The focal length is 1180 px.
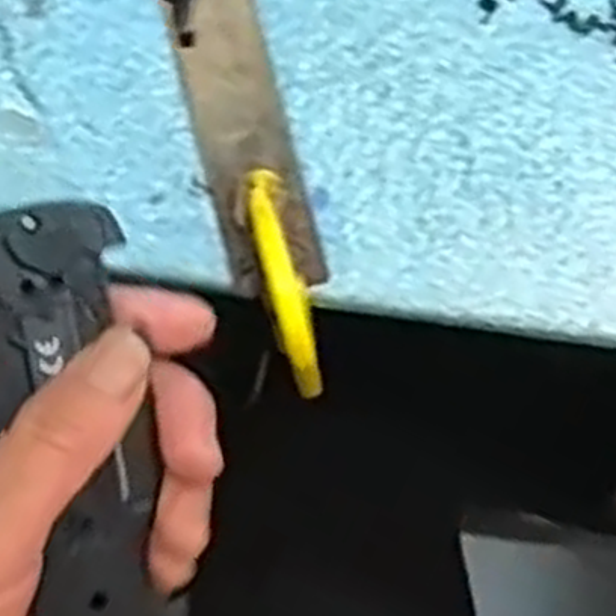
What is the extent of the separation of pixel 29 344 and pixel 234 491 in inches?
9.81

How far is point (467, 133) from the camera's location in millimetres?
374

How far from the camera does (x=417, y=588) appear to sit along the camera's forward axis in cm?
54.4

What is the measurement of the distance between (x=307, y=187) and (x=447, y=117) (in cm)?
5.1

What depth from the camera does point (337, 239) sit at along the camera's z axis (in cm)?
36.7

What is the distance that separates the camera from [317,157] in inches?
14.65

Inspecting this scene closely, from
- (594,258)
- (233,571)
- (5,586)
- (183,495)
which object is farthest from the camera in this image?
(233,571)

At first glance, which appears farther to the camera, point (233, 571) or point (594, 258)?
point (233, 571)

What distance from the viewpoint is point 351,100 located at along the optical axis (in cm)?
37.7

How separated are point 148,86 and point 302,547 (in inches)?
9.49

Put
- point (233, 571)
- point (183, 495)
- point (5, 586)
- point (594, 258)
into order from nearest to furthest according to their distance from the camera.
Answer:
1. point (5, 586)
2. point (183, 495)
3. point (594, 258)
4. point (233, 571)

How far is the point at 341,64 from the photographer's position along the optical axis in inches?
14.93

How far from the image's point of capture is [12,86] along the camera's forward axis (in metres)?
0.378

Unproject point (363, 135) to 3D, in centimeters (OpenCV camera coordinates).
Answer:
(1.8, -5.5, 37.4)

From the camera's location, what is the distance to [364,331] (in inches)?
22.23

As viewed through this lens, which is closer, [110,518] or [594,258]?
[110,518]

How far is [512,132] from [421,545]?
0.802 feet

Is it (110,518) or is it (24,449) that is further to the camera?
(110,518)

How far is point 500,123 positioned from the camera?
0.375 meters

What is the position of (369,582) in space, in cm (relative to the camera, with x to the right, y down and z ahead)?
(2.7, 12.0, 53.4)

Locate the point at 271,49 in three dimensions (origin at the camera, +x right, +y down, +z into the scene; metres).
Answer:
(-0.012, -0.084, 0.379)

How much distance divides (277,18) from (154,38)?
41mm

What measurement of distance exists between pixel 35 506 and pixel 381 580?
279 millimetres
